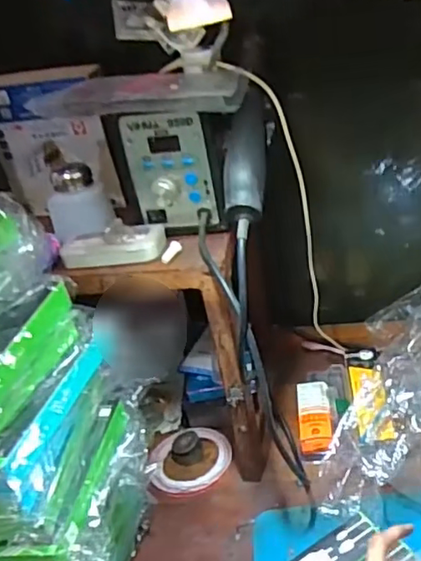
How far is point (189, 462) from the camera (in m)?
0.699
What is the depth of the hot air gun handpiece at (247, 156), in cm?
51.8
